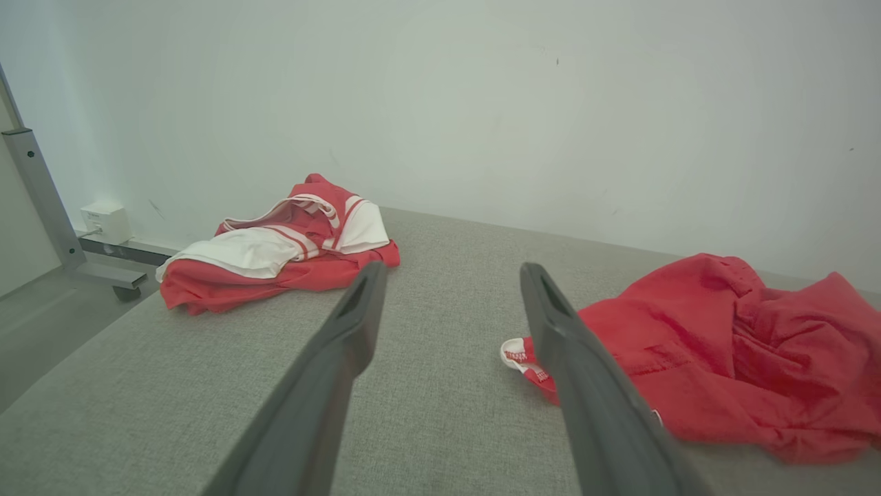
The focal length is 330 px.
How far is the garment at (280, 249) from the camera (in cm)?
30.9
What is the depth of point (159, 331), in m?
0.27
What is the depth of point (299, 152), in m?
0.69
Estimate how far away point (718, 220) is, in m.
0.64
